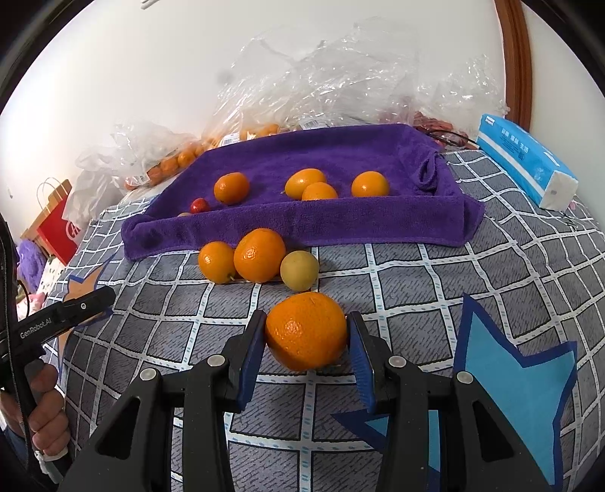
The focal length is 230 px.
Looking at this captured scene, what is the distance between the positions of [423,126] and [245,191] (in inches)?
11.64

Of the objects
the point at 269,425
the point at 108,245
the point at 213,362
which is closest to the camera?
the point at 213,362

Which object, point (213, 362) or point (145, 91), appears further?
point (145, 91)

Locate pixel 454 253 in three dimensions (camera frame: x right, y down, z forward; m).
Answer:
(0.114, -0.004, 0.153)

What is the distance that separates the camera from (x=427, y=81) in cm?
32.3

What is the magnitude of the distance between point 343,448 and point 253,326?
72 millimetres

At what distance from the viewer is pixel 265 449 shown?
83 mm

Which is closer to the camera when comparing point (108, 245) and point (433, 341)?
point (433, 341)

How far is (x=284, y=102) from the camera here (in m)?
0.35

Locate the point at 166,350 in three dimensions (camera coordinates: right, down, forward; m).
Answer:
(-0.100, 0.066, 0.136)

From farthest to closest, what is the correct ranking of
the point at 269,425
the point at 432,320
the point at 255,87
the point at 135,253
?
the point at 255,87
the point at 135,253
the point at 432,320
the point at 269,425

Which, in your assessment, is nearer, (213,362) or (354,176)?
(213,362)

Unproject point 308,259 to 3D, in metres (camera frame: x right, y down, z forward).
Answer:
(0.001, 0.001, 0.153)

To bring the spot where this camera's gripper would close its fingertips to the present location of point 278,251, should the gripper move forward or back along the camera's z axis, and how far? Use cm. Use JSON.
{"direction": "forward", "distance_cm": 2.8}

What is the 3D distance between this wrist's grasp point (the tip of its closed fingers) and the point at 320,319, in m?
0.03

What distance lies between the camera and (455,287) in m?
0.13

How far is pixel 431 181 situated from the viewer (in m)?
0.18

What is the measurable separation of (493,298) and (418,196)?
90 millimetres

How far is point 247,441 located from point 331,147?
34.4 centimetres

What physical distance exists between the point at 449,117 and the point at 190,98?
543mm

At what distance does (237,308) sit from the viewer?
0.514ft

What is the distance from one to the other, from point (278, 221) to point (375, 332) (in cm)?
10.6

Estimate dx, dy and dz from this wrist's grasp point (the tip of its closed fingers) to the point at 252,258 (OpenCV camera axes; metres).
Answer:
(-0.037, -0.036, 0.023)

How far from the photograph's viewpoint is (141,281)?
0.630 ft

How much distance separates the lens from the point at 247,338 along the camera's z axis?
3.58 inches

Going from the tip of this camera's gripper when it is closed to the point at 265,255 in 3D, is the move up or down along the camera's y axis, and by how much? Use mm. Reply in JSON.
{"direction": "up", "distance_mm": 38}

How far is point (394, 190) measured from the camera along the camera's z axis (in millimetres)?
217
